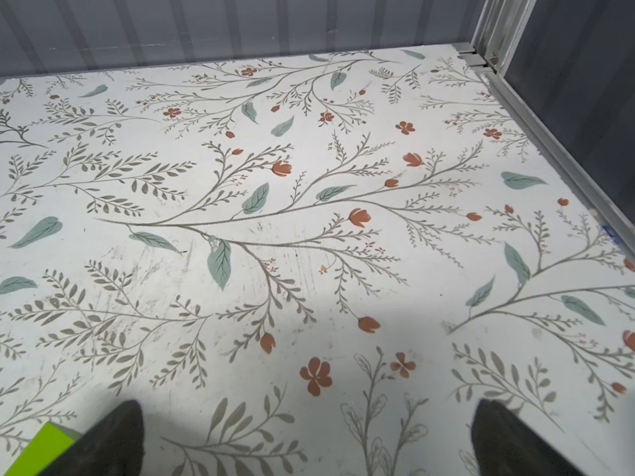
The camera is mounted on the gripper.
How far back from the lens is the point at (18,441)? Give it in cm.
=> 16.0 cm
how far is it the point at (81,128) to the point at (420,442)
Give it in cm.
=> 33.8 cm
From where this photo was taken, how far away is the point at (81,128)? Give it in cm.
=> 29.3 cm
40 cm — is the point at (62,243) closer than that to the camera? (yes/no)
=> Yes
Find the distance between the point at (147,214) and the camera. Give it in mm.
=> 240 mm
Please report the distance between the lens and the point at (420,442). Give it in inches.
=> 6.4 in
